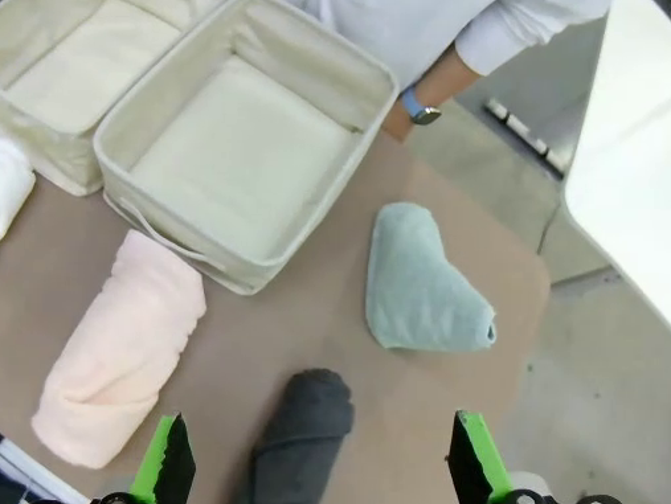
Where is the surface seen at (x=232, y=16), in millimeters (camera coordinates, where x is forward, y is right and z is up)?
(510, -119, 278)

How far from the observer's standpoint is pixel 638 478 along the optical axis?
1893 millimetres

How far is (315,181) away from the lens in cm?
59.9

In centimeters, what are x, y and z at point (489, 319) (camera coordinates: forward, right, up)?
(40.5, 13.5, -5.8)

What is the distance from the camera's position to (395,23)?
56.6 cm

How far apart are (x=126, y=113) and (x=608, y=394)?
223.0 centimetres

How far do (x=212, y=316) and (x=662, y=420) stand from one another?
257.3cm

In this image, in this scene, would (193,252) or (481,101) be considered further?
(481,101)

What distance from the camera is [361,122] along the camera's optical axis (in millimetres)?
602

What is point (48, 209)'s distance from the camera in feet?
1.60

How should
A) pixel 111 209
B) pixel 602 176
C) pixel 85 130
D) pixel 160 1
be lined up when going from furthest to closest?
pixel 602 176
pixel 160 1
pixel 111 209
pixel 85 130

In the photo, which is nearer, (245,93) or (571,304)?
(245,93)

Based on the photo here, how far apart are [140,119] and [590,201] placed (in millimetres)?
766

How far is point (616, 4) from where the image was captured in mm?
1112

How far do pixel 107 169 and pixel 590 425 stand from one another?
212.8 centimetres

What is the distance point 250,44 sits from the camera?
0.57 meters

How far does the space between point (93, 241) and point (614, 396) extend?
7.369 ft

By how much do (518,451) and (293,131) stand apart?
1.58 metres

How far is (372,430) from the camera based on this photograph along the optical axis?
1.794ft

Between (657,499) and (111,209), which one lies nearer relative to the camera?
(111,209)

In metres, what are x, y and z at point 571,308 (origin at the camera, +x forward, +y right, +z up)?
(1.939, 1.042, -0.239)

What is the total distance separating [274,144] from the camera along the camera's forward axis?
1.954ft

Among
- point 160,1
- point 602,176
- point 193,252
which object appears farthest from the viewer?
point 602,176
